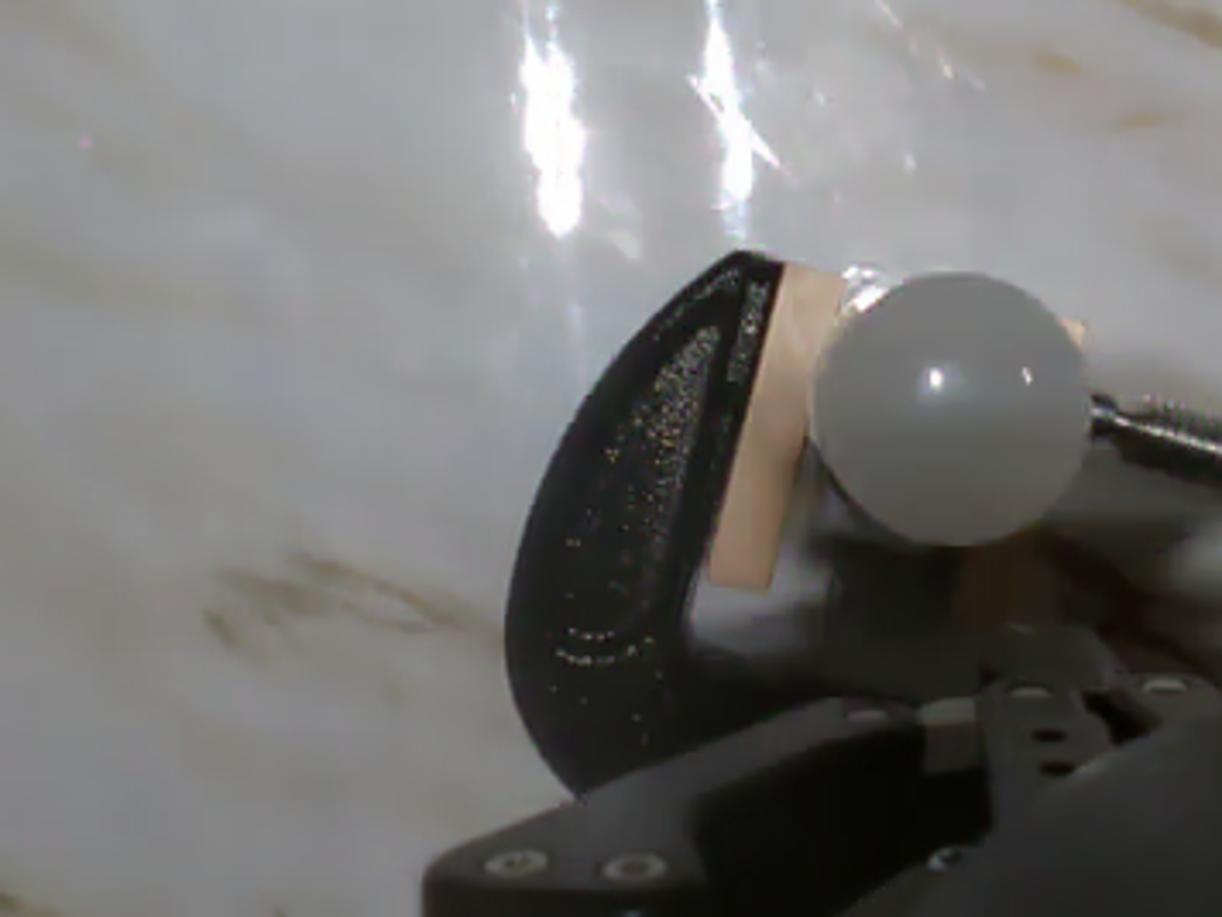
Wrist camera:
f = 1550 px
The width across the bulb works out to forty-seven millimetres.
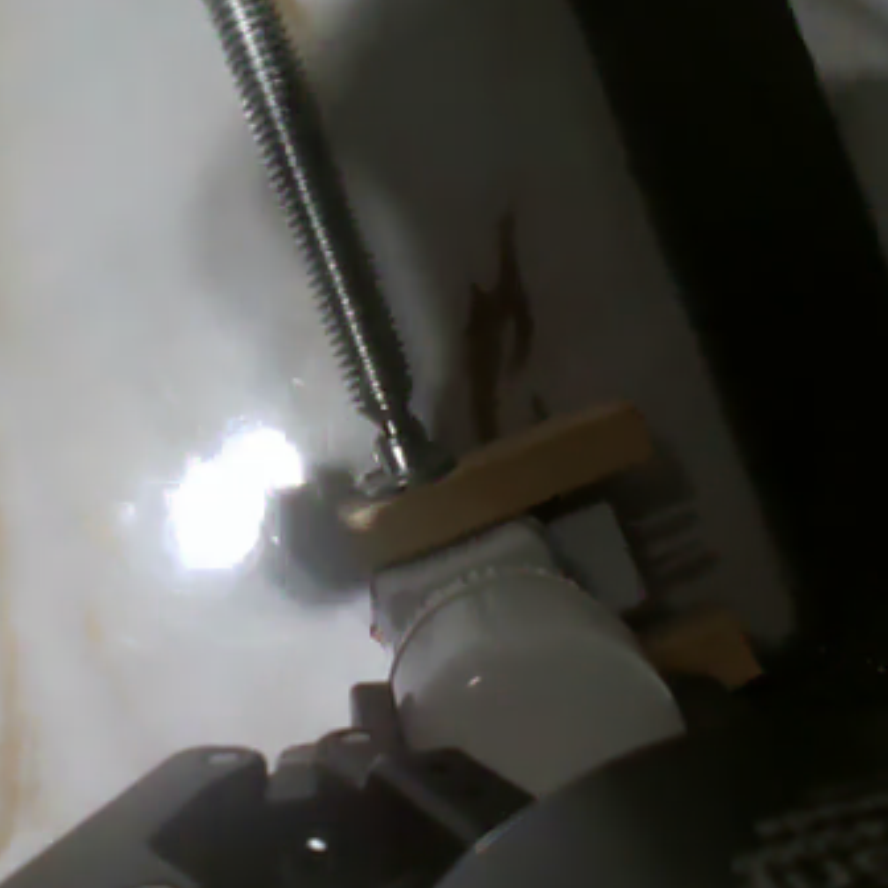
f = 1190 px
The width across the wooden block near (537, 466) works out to sixteen millimetres.
